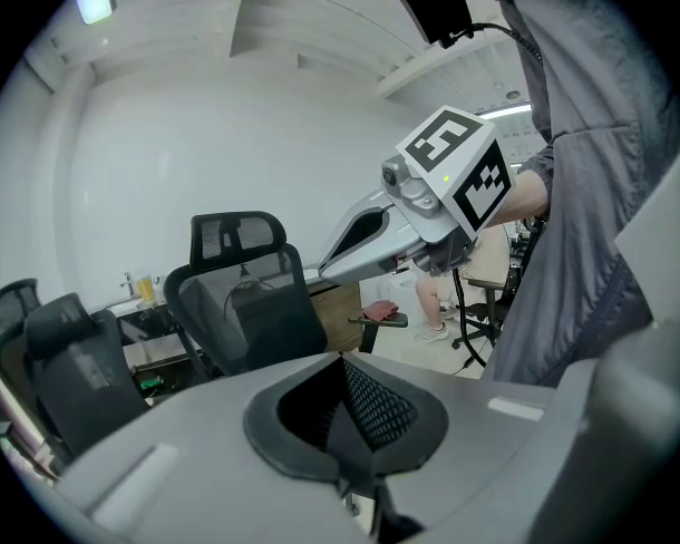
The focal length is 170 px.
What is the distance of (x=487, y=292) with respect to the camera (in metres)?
0.883

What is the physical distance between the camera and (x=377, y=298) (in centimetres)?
191.8

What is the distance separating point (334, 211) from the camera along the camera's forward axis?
1.505 metres

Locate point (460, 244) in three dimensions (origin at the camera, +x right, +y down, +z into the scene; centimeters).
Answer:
(10.6, -2.4, 12.8)

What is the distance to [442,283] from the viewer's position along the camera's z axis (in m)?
1.094

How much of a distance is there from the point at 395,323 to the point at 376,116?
2283 mm

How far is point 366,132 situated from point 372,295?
185.3cm

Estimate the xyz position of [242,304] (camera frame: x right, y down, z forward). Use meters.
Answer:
(-0.313, 0.106, 0.494)

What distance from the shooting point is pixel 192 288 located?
0.374 m

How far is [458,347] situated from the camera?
3.835ft

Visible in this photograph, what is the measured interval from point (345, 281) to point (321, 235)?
1.364m

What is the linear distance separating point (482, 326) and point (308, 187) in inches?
74.68

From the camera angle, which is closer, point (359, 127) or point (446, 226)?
point (446, 226)

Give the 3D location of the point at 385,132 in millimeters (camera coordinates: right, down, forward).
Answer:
(542, -1703, 1660)

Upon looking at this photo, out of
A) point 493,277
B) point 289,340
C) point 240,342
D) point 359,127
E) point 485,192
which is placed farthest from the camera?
point 359,127

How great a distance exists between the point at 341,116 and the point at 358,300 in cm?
180.1

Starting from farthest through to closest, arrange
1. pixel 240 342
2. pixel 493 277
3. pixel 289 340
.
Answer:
pixel 493 277 > pixel 289 340 > pixel 240 342

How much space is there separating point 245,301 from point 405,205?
54.1 centimetres

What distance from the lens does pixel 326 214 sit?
4.805 feet

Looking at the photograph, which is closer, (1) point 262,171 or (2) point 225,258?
(2) point 225,258

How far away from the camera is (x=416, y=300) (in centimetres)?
149.6

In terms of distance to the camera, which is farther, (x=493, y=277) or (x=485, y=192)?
(x=493, y=277)

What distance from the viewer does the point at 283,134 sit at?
1129 millimetres
